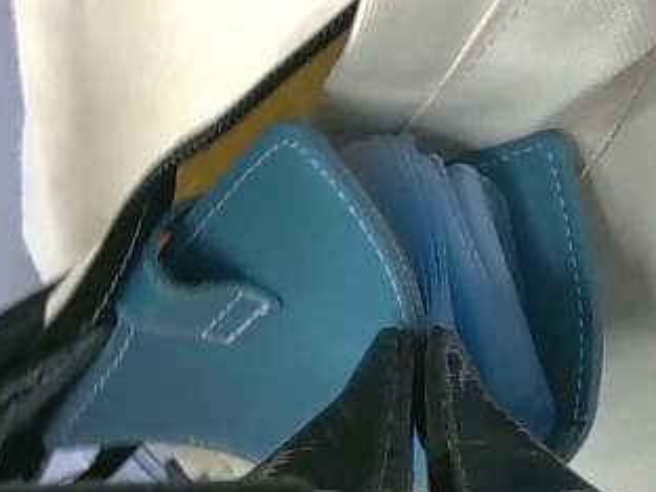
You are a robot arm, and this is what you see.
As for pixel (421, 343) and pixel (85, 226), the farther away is pixel (85, 226).
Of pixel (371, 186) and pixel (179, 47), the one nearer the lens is pixel (371, 186).
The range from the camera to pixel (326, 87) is 5.6 inches.
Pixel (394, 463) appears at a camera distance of 3.4 inches.
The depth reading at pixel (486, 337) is 5.7 inches.
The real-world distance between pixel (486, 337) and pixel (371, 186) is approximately 1.3 inches.
